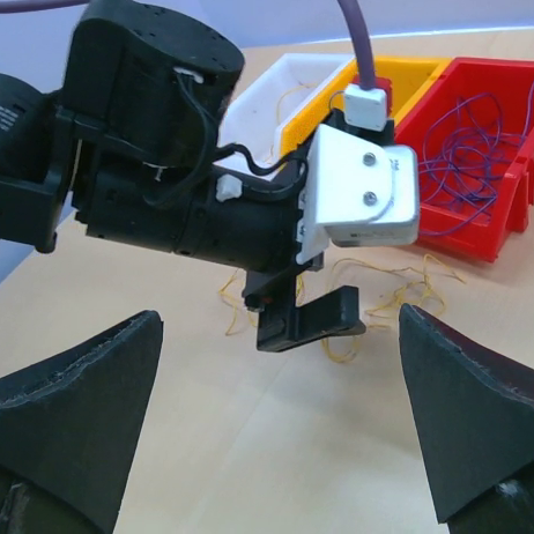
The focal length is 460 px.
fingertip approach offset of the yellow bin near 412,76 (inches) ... 14.7
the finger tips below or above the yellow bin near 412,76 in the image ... below
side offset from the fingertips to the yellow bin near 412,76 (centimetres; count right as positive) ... 13.1
